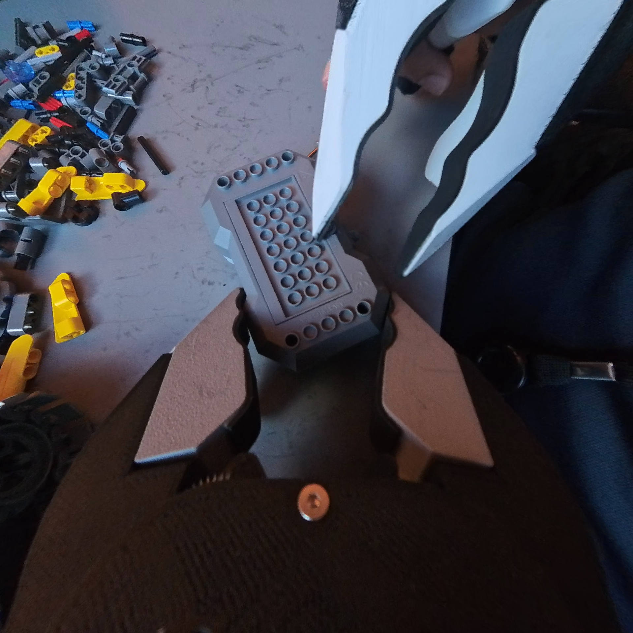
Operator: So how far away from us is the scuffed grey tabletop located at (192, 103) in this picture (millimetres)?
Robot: It's roughly 181 mm from the lens.
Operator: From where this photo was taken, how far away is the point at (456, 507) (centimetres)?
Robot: I'd say 5 cm.
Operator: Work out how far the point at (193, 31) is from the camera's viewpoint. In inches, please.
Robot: 8 in from the camera.
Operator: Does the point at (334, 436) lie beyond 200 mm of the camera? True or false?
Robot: false
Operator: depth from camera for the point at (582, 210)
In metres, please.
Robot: About 0.16 m from the camera.
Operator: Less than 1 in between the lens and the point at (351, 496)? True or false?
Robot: false
